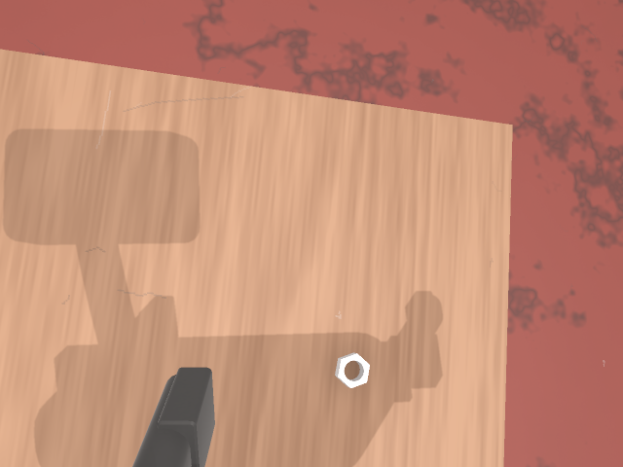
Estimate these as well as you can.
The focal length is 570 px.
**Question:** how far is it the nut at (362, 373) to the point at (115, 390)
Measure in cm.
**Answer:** 10.3

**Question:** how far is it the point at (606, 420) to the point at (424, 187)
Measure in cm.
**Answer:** 13.8

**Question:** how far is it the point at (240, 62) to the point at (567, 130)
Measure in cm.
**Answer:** 16.4

